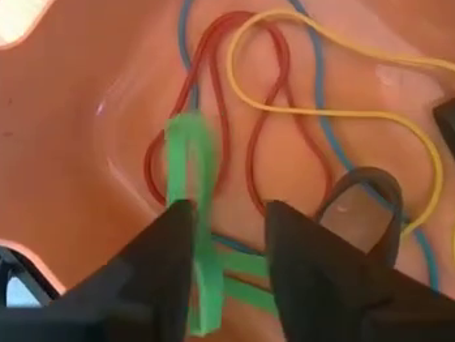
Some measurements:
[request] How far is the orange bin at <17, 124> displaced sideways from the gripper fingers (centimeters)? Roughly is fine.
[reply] Relative to the jaws, the side-to-side position of the orange bin at <17, 124> is 6cm left.
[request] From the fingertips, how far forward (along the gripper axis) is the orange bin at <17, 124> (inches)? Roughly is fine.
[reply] To be level with the orange bin at <17, 124>, the gripper must still advance 1in.
